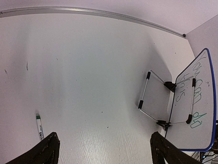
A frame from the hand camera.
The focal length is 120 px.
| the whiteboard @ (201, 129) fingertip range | 25.2cm |
